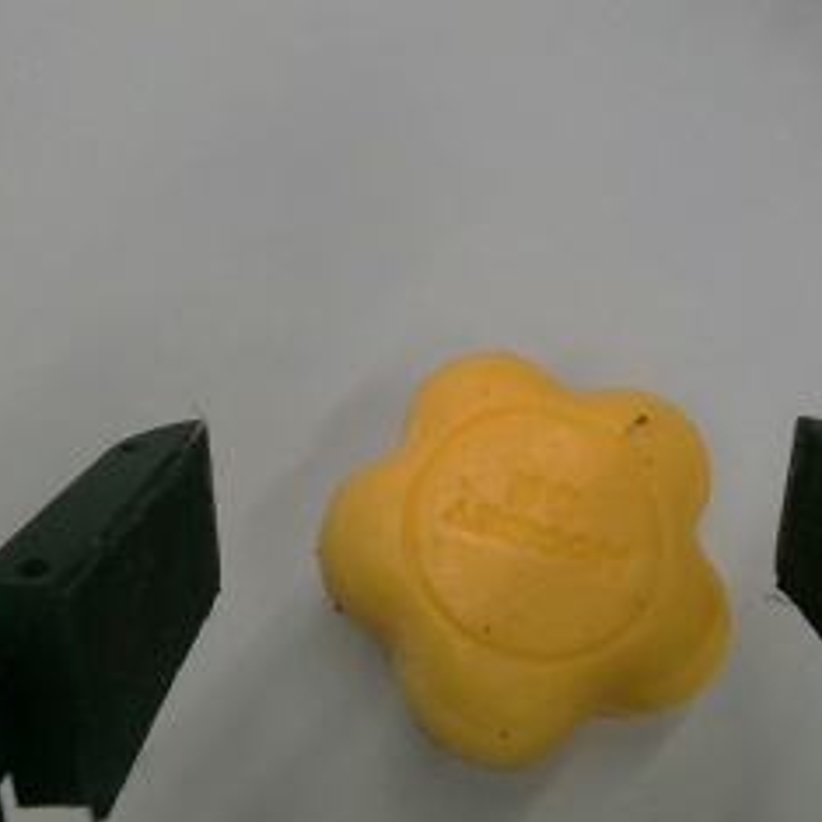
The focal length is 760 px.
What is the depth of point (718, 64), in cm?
19.5
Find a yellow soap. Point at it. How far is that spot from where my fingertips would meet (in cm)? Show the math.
Where the fingertips would meet: pixel (484, 470), depth ≈ 11.4 cm
Yellow soap: pixel (526, 557), depth ≈ 11.3 cm
Ahead = object depth − fingertip depth = 11.3 − 11.4 = -0.1 cm
Right of the fingertips ≈ 0.6 cm
Down from the fingertips ≈ 1.3 cm
Total distance = √(ahead² + right² + down²) = √((-0.1)² + 0.6² + 1.3²) = 1.4 cm
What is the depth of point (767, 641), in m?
0.141
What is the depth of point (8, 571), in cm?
6.5
